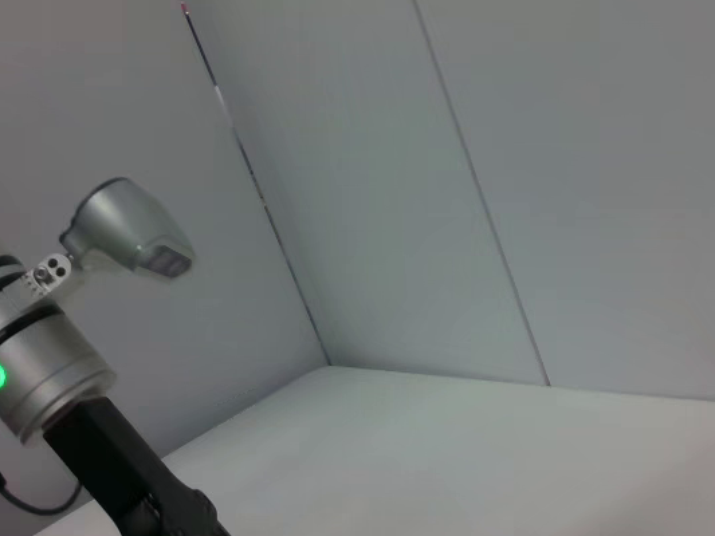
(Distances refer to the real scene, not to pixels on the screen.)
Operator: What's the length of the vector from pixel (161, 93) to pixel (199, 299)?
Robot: 27.4 cm
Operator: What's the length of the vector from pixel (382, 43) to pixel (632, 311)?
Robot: 33.8 cm
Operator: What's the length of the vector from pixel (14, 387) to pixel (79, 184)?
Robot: 62.3 cm
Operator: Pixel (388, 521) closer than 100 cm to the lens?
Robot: yep
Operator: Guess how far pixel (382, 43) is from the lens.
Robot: 77.0 cm
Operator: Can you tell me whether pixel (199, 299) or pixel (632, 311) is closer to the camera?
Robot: pixel (632, 311)
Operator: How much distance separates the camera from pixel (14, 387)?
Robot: 41.5 cm
